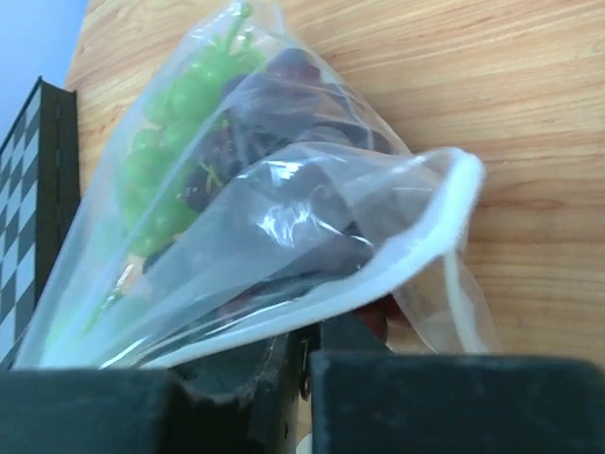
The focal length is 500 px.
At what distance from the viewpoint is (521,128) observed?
0.17m

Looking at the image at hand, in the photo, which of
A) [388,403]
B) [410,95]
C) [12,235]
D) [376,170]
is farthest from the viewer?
[12,235]

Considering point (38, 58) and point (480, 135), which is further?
point (38, 58)

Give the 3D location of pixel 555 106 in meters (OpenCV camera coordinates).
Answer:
(0.084, -0.040, 0.159)

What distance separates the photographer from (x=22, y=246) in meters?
0.42

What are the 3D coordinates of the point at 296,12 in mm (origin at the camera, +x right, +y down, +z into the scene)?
(-3, -124, 284)

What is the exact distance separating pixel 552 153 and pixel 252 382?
0.432 ft

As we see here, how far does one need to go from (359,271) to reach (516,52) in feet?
0.35

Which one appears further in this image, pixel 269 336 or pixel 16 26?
pixel 16 26

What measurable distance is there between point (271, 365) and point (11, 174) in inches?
20.97

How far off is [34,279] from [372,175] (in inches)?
12.89

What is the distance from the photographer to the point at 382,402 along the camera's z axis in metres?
0.03

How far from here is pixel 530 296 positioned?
0.492 feet

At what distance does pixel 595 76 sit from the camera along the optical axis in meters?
0.15

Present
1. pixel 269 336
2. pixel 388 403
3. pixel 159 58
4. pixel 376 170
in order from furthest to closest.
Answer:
1. pixel 159 58
2. pixel 376 170
3. pixel 269 336
4. pixel 388 403

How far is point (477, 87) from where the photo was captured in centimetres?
18.2

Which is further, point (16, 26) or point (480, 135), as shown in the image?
point (16, 26)

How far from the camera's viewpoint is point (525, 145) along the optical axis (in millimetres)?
163

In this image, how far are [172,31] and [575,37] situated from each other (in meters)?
0.33

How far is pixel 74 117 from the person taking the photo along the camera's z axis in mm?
528

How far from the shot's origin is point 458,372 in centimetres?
3.4

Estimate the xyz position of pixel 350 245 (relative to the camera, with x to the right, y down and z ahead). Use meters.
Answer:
(0.013, 0.005, 0.138)

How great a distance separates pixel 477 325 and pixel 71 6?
27.44 inches
